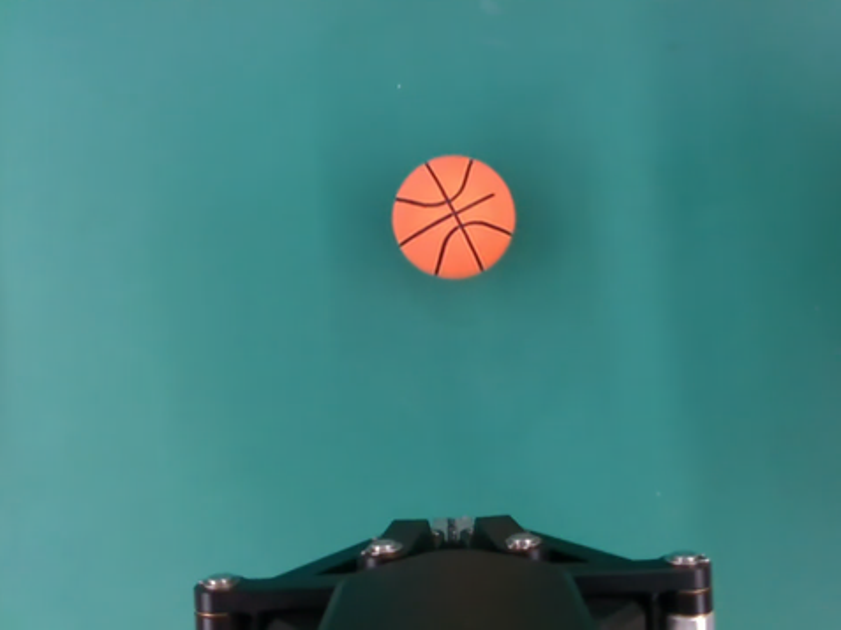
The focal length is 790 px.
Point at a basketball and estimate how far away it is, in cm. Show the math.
Pixel: (453, 217)
Opposite edges: (392, 217), (515, 217)
Apparent span = 515 − 392 = 123 px
Real span ≈ 6.0 cm
Depth = focal length × real span / apparent span = 790 × 6.0 / 123 = 38.5 cm
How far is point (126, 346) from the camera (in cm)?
42.9
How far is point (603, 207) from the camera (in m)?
0.427
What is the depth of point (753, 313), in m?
0.431
